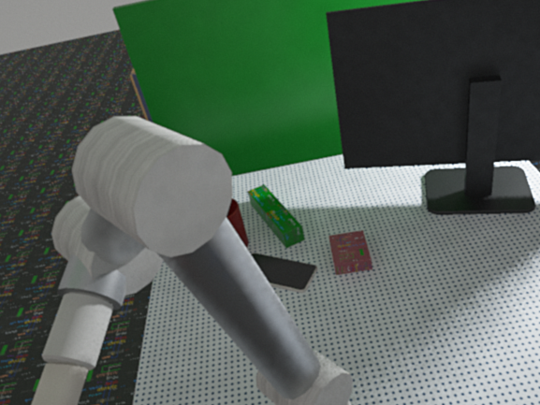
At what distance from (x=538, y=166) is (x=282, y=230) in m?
1.550

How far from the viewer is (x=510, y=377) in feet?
2.560

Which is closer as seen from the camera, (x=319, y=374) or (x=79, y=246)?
(x=79, y=246)

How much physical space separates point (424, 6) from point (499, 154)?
362 mm

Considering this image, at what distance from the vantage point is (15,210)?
2.663m

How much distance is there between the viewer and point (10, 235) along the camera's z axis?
2.487m

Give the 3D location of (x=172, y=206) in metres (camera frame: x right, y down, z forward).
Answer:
(-0.073, 0.003, 0.384)

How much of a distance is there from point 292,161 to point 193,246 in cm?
113.0

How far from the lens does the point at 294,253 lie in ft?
3.584

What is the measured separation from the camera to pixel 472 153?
105.7 centimetres

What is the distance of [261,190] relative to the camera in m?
1.231

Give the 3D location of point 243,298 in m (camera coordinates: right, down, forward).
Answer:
(-0.026, 0.095, 0.504)

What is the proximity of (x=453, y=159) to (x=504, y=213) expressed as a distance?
155mm

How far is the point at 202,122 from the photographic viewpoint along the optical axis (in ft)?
4.687

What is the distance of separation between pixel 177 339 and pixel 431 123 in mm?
672

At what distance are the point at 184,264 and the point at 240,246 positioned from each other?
0.202ft

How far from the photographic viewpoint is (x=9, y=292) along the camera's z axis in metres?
2.141

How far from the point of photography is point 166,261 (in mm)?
455

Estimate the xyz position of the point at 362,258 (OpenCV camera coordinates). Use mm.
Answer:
(182, 110, 1001)
